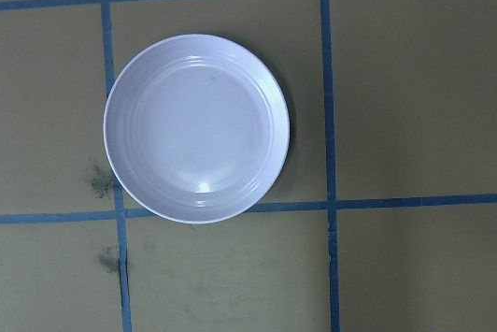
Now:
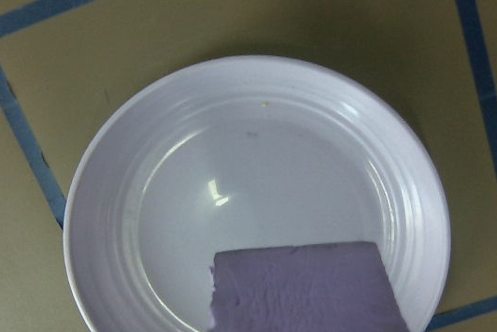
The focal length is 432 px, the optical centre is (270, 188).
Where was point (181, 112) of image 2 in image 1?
[183, 56]
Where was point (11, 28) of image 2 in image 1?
out of view
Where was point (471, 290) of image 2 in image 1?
[301, 194]
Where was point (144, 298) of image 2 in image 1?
[134, 144]
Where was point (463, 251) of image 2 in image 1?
[301, 170]
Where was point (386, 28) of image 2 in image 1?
[287, 48]
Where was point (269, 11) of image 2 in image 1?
[237, 26]
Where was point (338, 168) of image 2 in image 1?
[249, 107]
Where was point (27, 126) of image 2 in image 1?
[111, 44]
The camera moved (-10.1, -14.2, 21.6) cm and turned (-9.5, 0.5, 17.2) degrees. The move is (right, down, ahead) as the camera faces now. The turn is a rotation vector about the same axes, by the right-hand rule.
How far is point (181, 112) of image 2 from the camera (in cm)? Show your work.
Same point in image 1: (183, 56)
Lens distortion: small
Corrected for the turn = (183, 56) rotated by (9.5, -0.5, -17.2) degrees = (125, 9)
Parallax in y = 9 − 112 = -103 px
Pixels from centre = 9 − 188 = -179 px
Depth = (focal length × move down − pixels from centre × move ahead) ÷ parallax = (432 × (-14.2) − (-179) × 21.6) ÷ (-103) = (-6134.4 − (-3866.4)) ÷ (-103) = -2268 ÷ (-103) = 22.0 cm
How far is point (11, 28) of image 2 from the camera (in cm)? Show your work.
Same point in image 1: out of view, so can't triangulate
Depth ≈ 21.7 cm
